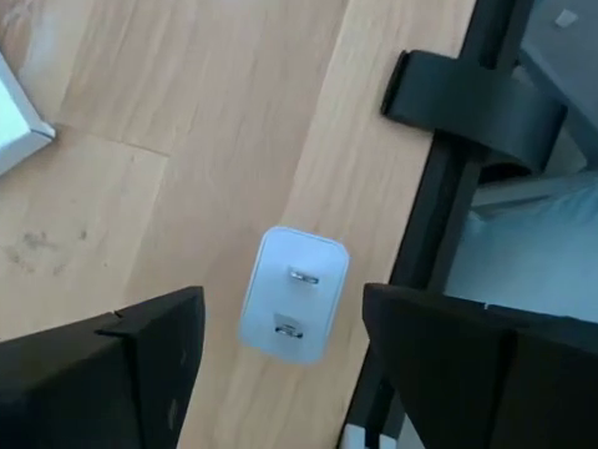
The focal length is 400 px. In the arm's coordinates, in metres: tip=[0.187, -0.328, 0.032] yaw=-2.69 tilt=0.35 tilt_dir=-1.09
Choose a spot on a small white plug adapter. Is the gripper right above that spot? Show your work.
Small white plug adapter: at (293, 296)
Where the gripper would land: (281, 299)
Error right in the picture: about 0.003 m
Error up in the picture: about 0.002 m
Picture right, in the arm's axes = (cos(yaw), sin(yaw)) = (cos(-2.69), sin(-2.69)) = (-0.900, -0.436)
Picture up, in the arm's axes = (-sin(yaw), cos(yaw)) = (0.436, -0.900)
Move = error right * picture right + error up * picture up = 0.003 * (-0.900, -0.436) + 0.002 * (0.436, -0.900) = (-0.002, -0.003) m
Goal = tip + move = (0.187, -0.328) + (-0.002, -0.003) = (0.185, -0.331) m
Distance to move = sqrt((-0.002)^2 + (-0.003)^2) = 0.004 m
Lined up (within 0.02 m)? 0.004 < 0.02, so yes
